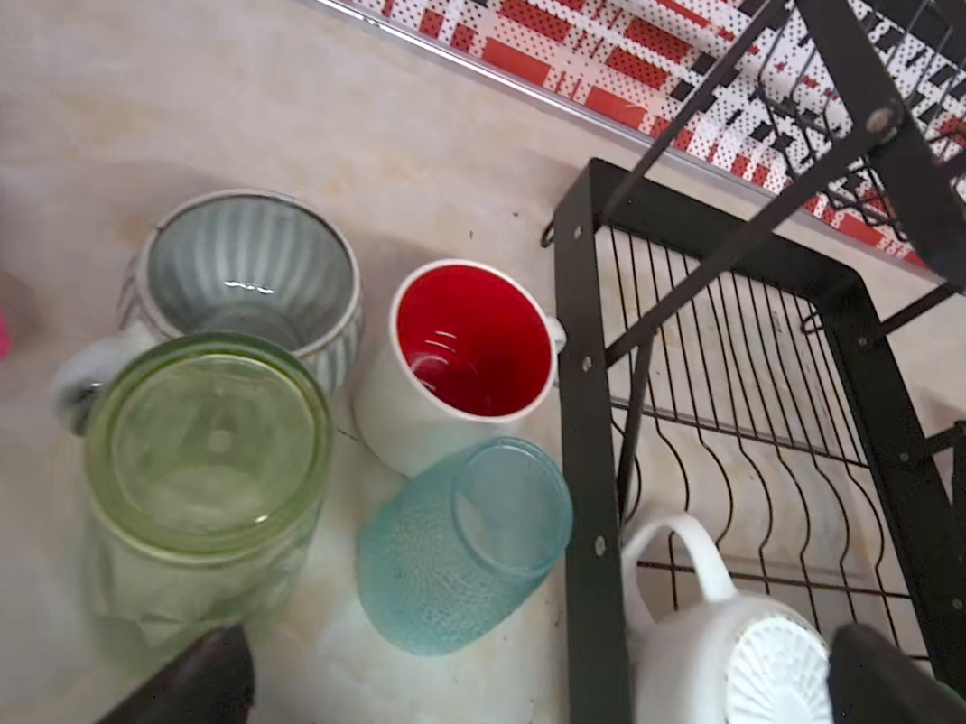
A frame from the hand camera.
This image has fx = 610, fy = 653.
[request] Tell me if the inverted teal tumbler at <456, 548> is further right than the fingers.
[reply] No
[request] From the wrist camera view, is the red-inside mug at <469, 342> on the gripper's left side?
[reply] Yes
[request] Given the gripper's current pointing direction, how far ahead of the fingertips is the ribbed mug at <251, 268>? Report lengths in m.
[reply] Approx. 0.210 m
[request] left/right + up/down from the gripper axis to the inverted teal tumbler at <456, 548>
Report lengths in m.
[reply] Left 0.029 m; down 0.085 m
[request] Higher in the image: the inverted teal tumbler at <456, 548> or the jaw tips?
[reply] The inverted teal tumbler at <456, 548>
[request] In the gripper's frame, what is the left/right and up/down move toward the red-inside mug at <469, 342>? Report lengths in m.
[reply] Left 0.036 m; down 0.078 m
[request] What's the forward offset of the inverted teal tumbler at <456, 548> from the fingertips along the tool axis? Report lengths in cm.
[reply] Approx. 10.2 cm
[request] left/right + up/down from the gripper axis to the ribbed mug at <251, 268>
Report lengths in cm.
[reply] Left 13.7 cm; down 2.6 cm
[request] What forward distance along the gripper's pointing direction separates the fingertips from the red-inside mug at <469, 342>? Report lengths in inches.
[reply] Approx. 9.3 in
